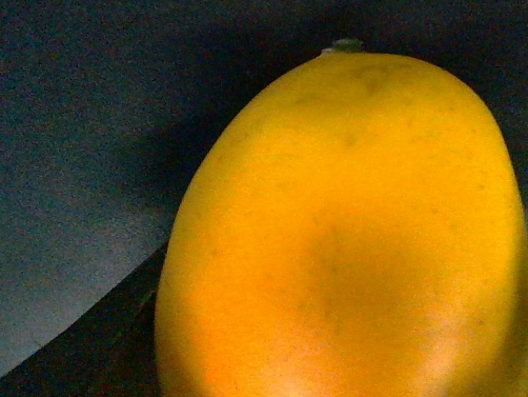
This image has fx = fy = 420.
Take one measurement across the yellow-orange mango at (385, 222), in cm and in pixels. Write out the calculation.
Real size ≈ 6.0 cm
Endpoints: (175, 222), (525, 222)
Size in pixels = 525 − 175 = 350 px
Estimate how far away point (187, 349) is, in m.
0.063
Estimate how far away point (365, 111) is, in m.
0.066
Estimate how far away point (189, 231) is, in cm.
6.9
